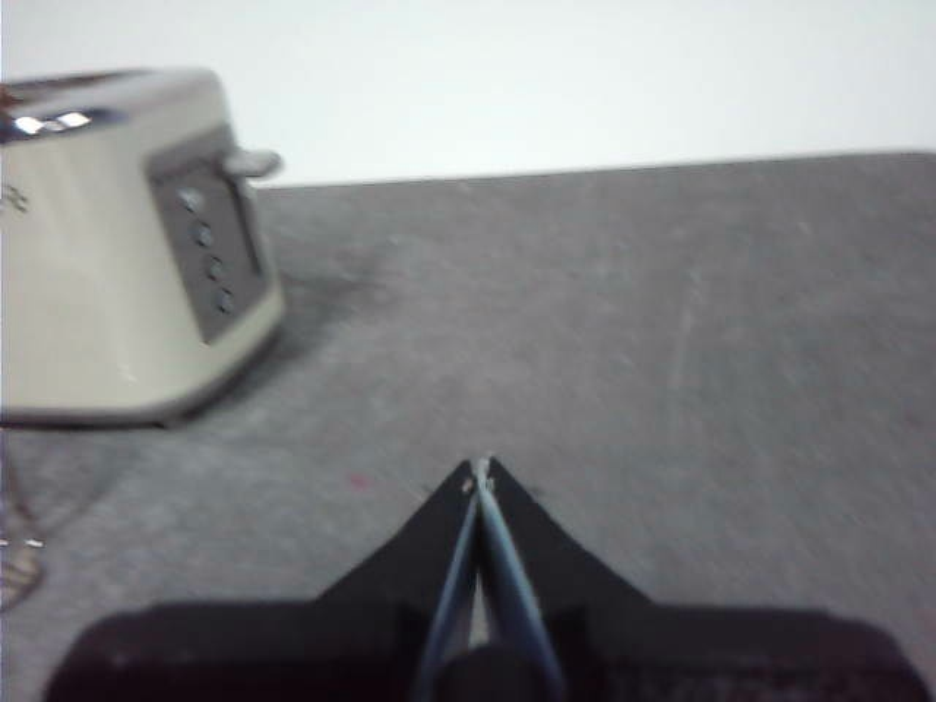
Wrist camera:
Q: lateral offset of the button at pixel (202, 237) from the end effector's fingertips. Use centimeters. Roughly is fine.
left: 15cm
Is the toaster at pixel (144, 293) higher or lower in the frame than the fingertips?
higher
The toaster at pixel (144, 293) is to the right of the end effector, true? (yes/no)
no
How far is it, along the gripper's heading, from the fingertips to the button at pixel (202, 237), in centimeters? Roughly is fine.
approx. 26cm
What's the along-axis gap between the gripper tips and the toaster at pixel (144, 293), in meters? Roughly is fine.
approx. 0.22m
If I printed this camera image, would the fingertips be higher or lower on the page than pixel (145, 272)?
lower
